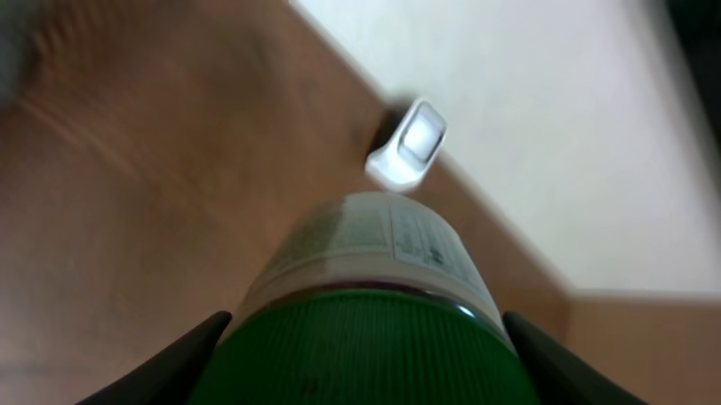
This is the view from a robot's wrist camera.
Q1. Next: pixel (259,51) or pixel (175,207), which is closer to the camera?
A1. Pixel (175,207) is nearer the lens.

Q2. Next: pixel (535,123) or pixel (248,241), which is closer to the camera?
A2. Pixel (248,241) is nearer the lens.

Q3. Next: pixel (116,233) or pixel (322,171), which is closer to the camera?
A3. Pixel (116,233) is nearer the lens.

